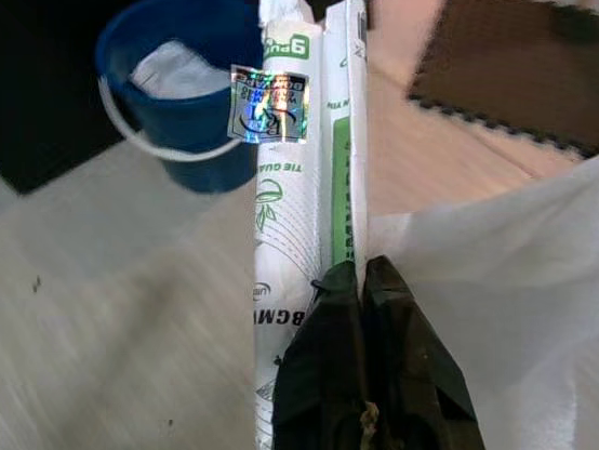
Is the point at (172, 440) less than 70 inches away from where the picture was taken?
[1] Yes
[2] No
1
Give me the range from the camera to the point at (364, 423).
[1] 2.5 inches
[2] 1.2 inches
[3] 5.5 inches
1
the camera and the point at (102, 394) more than 12 inches apart?
[1] No
[2] Yes
2
please estimate depth for the point at (538, 167)
[1] 38.5 inches
[2] 74.2 inches
[3] 20.0 inches
1
How far does the point at (14, 288) lie from the point of view of this shot?
[1] 32.9 inches
[2] 7.7 inches
[3] 15.9 inches
[4] 68.2 inches
1
What distance is the point at (3, 263) from the camera at?
[1] 85.8 inches
[2] 34.0 inches
[3] 54.0 inches
[4] 21.4 inches
2
I need to know: is the point at (535, 171) over 20 inches from the camera?
[1] Yes
[2] No
1
Not the pixel distance, the real one: how far is the point at (102, 394) from the point at (364, 423)?
[1] 3.0 inches
[2] 30.7 inches
[3] 6.6 inches
[4] 14.2 inches
2
